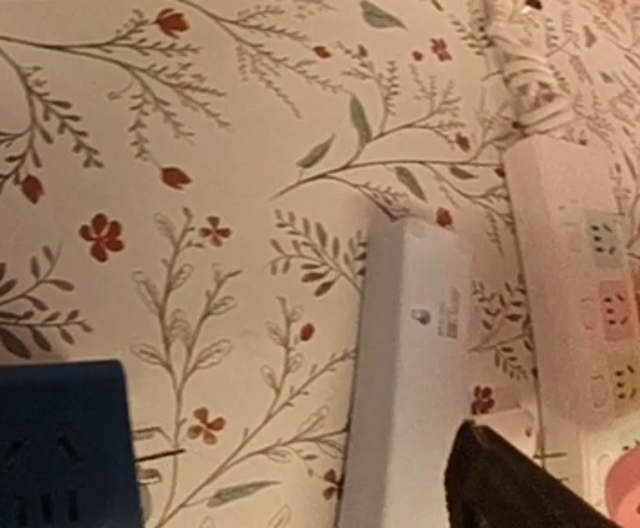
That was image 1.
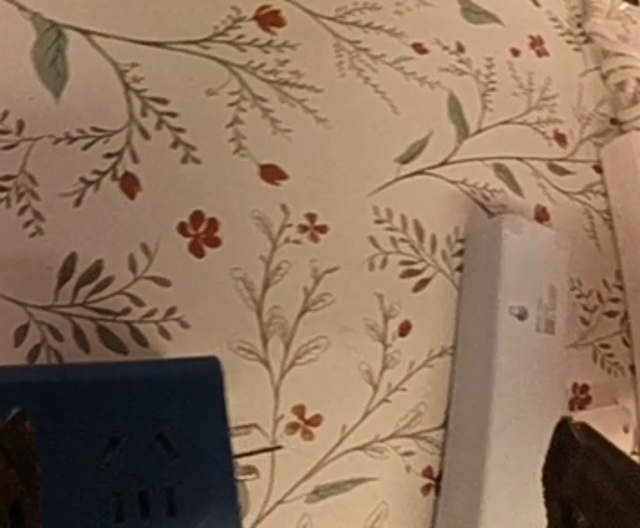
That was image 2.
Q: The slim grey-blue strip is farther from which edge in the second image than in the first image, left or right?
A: left
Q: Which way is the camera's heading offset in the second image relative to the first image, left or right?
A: left
